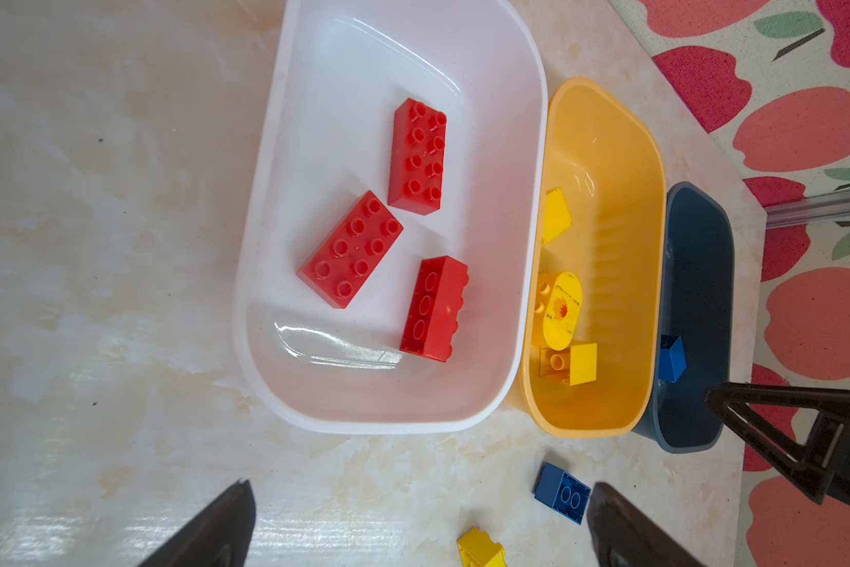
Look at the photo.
<question>Suppose I flip the picture like a mirror. Where does the red lego at column 340, row 266 land relative to the blue lego at column 562, row 493: left or right? Answer in JSON.</question>
<answer>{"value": "right"}</answer>
<question>If tape were laid horizontally from the left edge of the picture, which would it reach using less tape, the blue lego at column 562, row 493 or the red lego at column 340, row 266? Answer in JSON.</question>
<answer>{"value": "the red lego"}</answer>
<question>In a re-render with exponential distance fog, which would show stronger contrast, the red lego at column 340, row 266 or the blue lego at column 562, row 493? Answer in JSON.</question>
<answer>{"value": "the red lego"}</answer>
